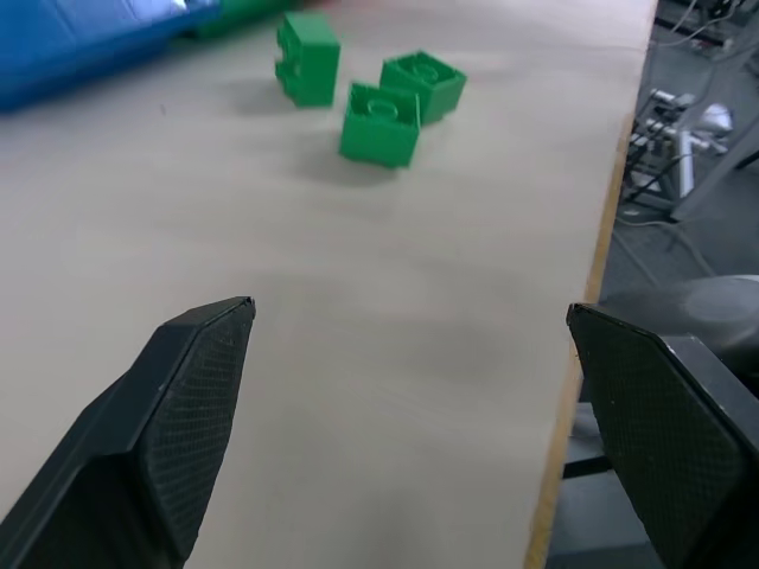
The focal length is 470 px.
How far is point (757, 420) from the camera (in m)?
0.060
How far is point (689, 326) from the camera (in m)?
0.384
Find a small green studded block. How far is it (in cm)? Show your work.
Pixel: (420, 74)
Endpoints: (398, 57), (453, 109)
Apparent span = √((453 − 398)² + (109 − 57)²) = 76 px
Physical span ≈ 3.8 cm
Distance = focal length × physical span ÷ apparent span = 470 × 3.8 ÷ 76 = 23.5 cm
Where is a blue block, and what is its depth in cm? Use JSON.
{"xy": [77, 50], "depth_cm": 16.4}
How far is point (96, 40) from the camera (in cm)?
16.9
